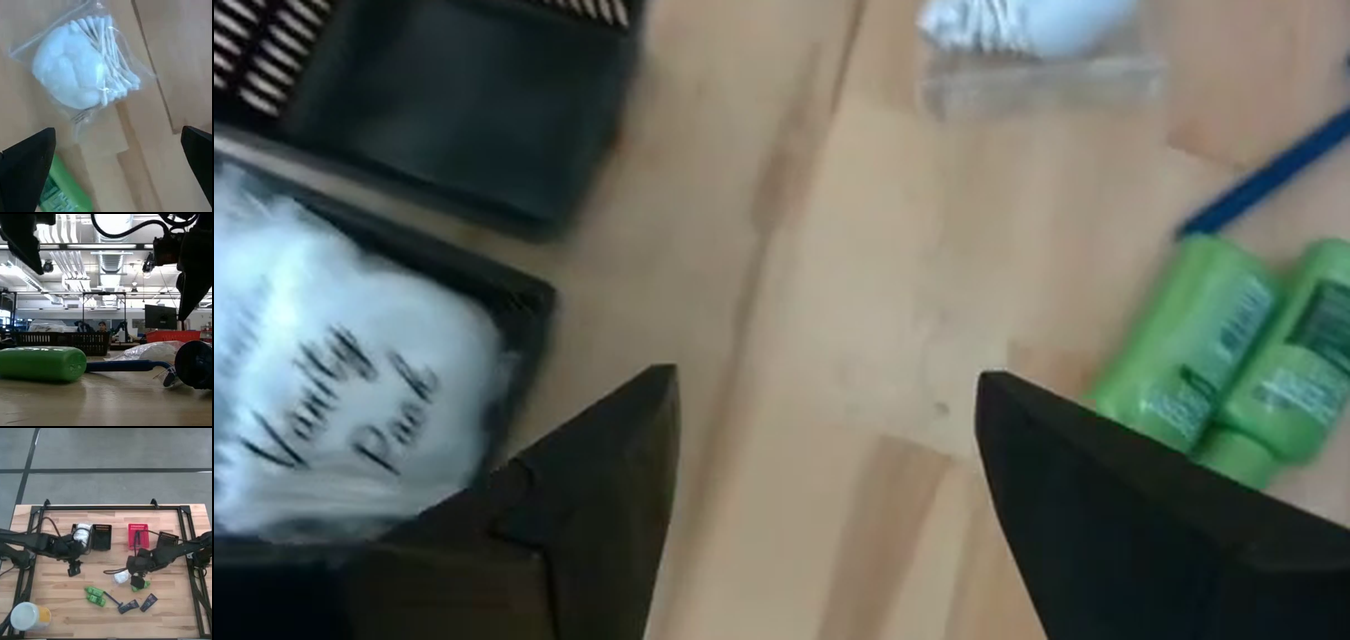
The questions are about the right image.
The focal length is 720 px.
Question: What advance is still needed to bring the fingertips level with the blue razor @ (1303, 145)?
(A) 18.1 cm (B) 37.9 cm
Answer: A

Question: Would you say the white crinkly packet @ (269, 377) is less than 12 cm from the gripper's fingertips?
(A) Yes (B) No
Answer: B

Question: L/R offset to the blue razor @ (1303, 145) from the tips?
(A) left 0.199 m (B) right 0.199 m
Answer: B

